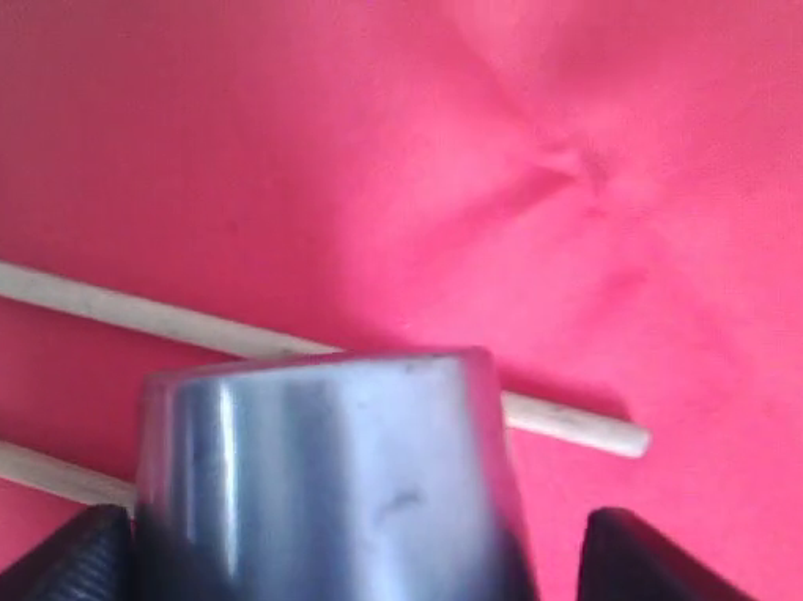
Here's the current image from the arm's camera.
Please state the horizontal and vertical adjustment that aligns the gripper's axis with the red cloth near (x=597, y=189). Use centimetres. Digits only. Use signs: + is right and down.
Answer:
[+5.1, -4.7]
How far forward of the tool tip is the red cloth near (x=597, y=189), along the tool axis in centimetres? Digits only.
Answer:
6.6
